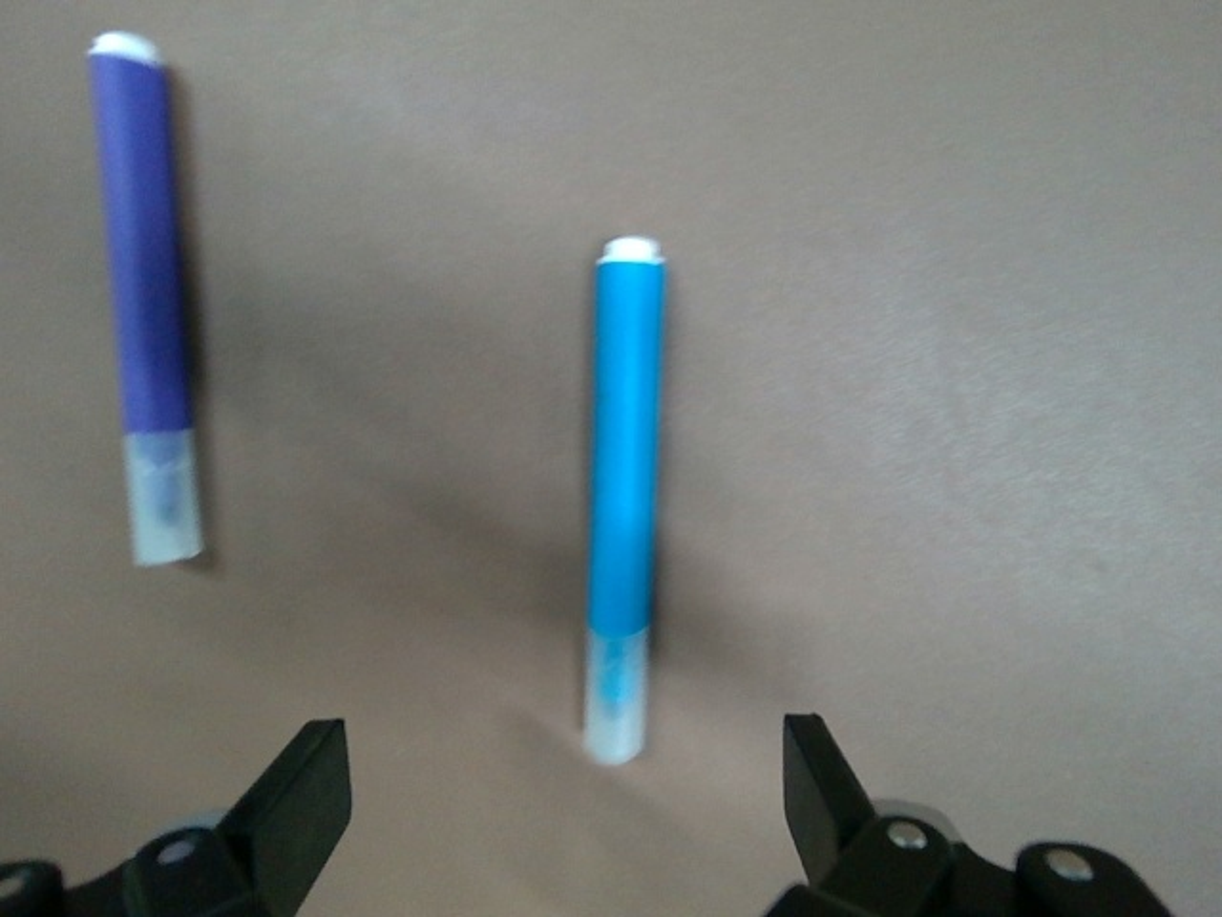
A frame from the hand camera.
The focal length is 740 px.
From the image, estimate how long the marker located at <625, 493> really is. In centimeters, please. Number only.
13
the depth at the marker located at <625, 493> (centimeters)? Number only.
18
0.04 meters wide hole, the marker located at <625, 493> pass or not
Yes
